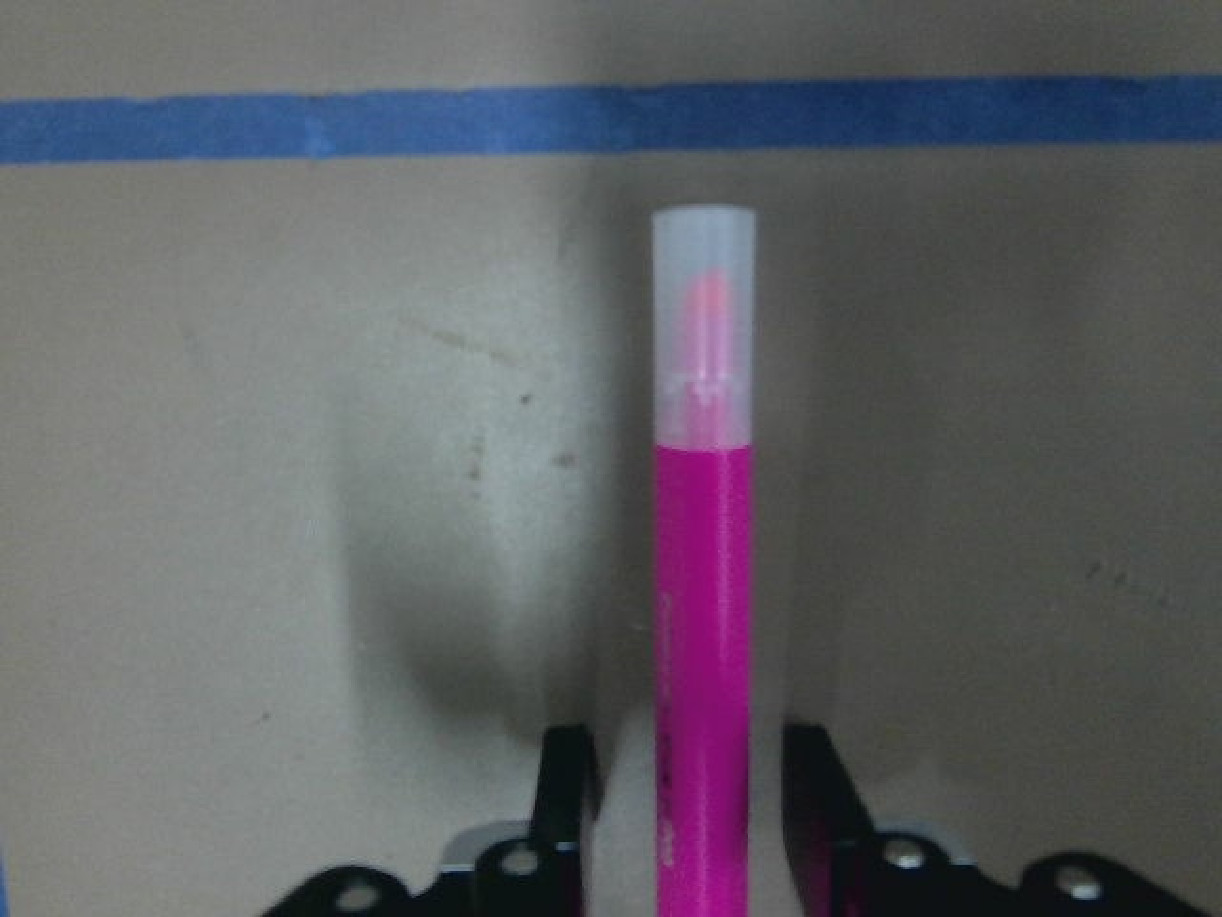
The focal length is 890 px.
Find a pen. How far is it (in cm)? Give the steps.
Position in the image: (701, 243)
Edge pixels: (655, 561), (749, 561)
Size in the image = 749 − 655 = 94 px
True size ≈ 1.4 cm
Depth = focal length × true size ÷ size in the image = 890 × 1.4 ÷ 94 = 13.3 cm
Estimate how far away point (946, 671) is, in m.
0.150
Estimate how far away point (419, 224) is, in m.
0.141
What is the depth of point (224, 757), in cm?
15.6
